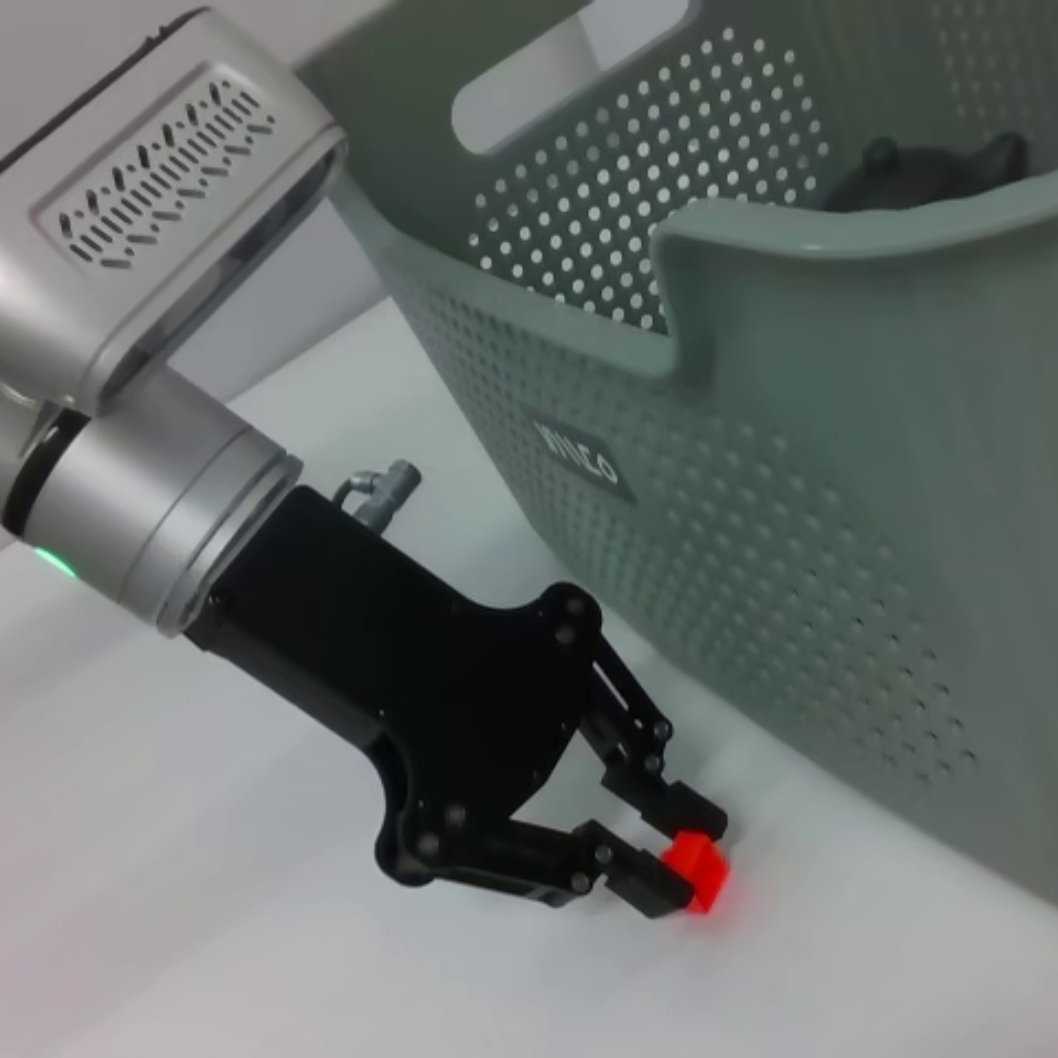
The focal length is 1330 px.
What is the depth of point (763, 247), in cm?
19.9
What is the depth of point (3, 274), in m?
0.26
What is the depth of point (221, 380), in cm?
76.1
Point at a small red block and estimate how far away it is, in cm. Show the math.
Position in the image: (693, 867)
Opposite edges: (680, 831), (716, 905)
Span in pixels = √((716 - 680)² + (905 - 831)²) = 82 px
Physical span ≈ 2.1 cm
Distance from the camera = focal length × physical span / span in pixels = 1330 × 2.1 / 82 = 34.1 cm
